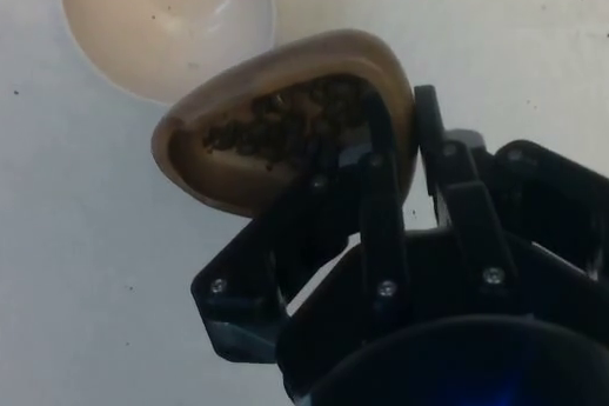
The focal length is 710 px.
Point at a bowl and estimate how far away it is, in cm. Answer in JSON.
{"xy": [169, 6], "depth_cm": 44.6}
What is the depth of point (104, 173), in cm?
52.8
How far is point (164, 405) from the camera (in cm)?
68.6
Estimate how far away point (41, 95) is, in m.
0.491
